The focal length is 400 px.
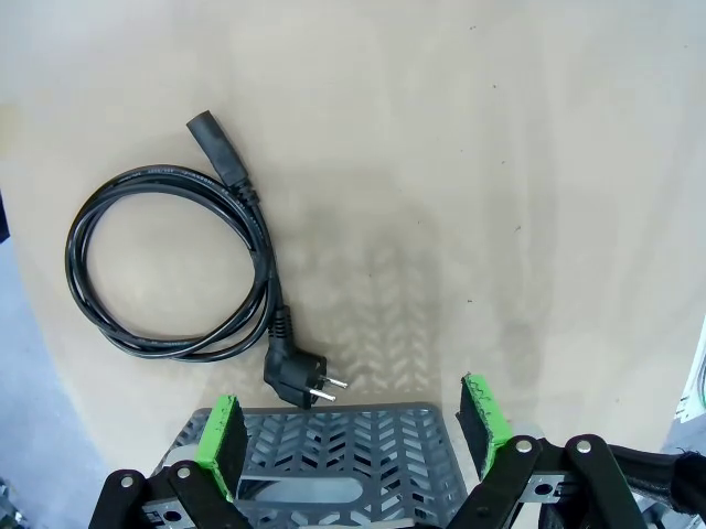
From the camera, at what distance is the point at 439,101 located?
21.2 centimetres

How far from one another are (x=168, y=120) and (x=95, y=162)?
0.065m

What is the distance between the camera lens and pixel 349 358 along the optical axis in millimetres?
272

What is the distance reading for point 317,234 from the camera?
0.791 feet

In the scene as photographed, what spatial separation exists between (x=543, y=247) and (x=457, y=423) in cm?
15.1

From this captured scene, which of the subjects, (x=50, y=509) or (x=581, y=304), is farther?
(x=50, y=509)

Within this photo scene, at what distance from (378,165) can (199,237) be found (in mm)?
122

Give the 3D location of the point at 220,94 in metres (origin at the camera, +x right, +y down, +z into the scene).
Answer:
(-0.083, -0.113, 0.210)

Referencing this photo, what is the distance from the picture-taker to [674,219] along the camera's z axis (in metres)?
0.233

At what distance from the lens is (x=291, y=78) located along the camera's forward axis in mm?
207

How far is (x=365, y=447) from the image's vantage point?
0.243 metres

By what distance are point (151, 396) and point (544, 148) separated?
343mm

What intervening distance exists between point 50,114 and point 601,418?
20.27 inches

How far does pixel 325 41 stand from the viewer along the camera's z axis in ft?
0.653

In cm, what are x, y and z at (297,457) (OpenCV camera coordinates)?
(-4.0, 11.1, 23.5)

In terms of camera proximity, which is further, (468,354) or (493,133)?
(468,354)

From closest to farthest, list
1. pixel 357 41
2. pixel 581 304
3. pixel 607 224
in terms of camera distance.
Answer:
pixel 357 41 → pixel 607 224 → pixel 581 304

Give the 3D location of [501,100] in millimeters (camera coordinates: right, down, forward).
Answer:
(85, -109, 210)

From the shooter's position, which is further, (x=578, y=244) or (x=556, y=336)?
(x=556, y=336)

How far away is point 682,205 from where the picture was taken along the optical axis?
0.229m

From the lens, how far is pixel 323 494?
0.204 metres

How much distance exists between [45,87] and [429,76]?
27.1 centimetres

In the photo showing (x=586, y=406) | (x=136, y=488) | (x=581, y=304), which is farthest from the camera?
(x=586, y=406)
